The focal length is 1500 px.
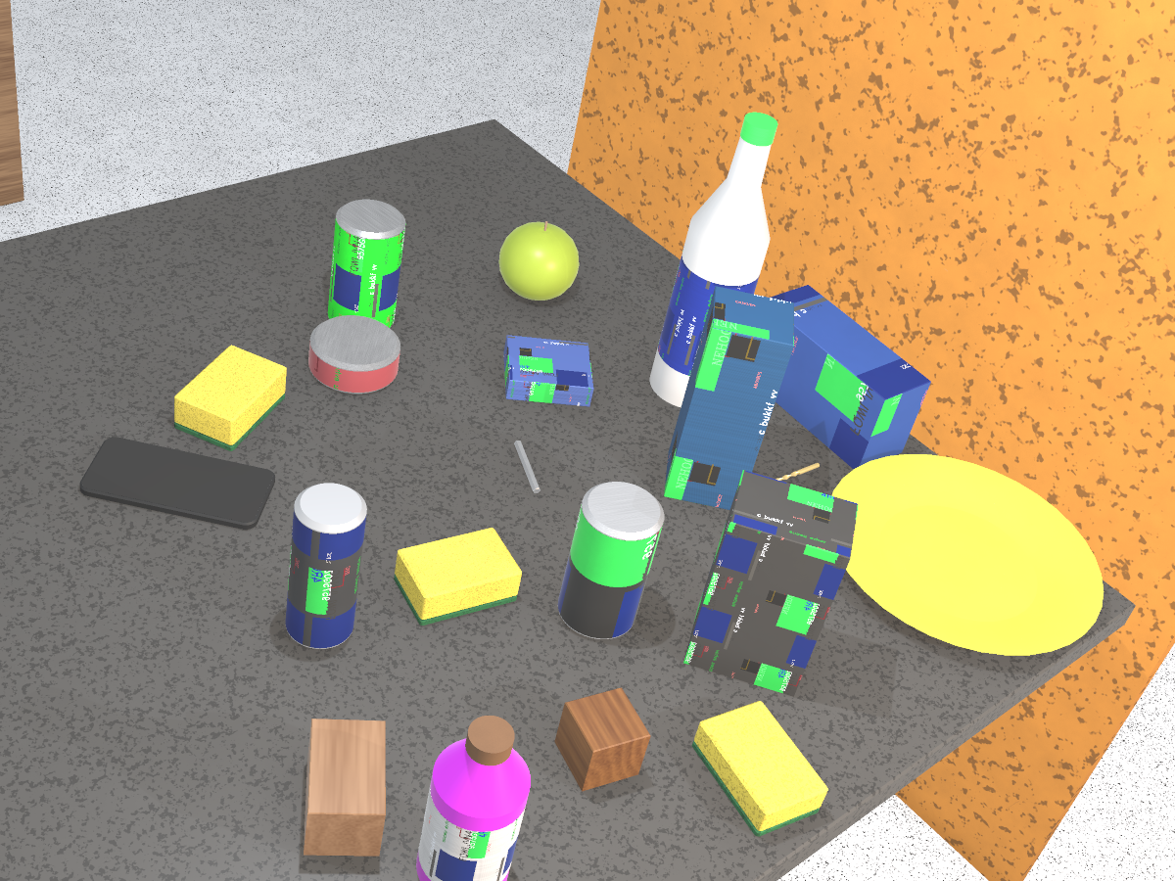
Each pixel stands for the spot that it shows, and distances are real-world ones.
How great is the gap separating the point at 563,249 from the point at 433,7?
2.133 metres

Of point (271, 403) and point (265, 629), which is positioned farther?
point (271, 403)

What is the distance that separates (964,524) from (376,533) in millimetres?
556

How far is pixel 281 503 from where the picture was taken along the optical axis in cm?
128.3

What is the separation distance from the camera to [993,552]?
4.580 ft

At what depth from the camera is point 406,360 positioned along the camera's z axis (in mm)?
1464

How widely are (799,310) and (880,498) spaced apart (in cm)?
20.8

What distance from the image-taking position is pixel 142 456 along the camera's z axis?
4.213 feet

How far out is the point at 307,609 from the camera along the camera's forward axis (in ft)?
3.727

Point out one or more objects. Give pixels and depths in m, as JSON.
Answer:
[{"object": "can", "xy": [366, 260], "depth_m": 1.418}]

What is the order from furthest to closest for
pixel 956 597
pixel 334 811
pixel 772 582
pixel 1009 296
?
1. pixel 1009 296
2. pixel 956 597
3. pixel 772 582
4. pixel 334 811

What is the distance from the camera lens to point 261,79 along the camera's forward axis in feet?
10.106

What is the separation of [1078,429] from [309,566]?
2.788ft

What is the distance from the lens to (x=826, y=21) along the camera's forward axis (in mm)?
1629

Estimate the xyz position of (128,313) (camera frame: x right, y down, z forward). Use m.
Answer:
(-0.441, -0.122, 1.442)

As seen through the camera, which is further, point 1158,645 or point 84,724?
point 1158,645

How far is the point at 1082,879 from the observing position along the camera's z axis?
189.9cm

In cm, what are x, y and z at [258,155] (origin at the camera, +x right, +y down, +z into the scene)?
(-62.6, -54.4, 285.7)
